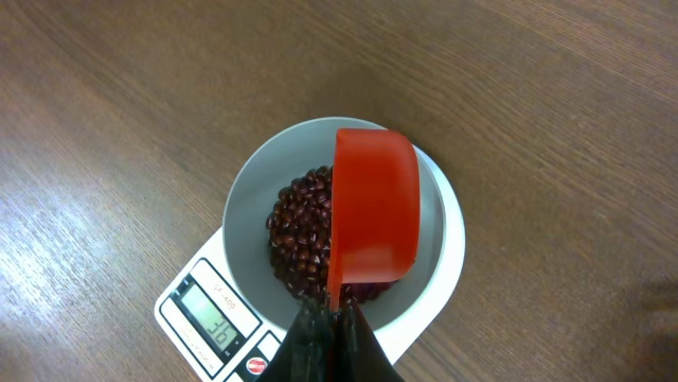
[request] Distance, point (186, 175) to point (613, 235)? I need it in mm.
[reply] 333 millimeters
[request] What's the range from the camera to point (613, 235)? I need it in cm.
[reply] 23.7 centimeters
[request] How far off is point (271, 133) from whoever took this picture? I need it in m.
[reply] 0.299 meters
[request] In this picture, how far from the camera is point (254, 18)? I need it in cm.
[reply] 33.5 centimeters
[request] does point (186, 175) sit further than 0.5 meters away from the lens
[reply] no
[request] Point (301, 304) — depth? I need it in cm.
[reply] 20.1 centimeters
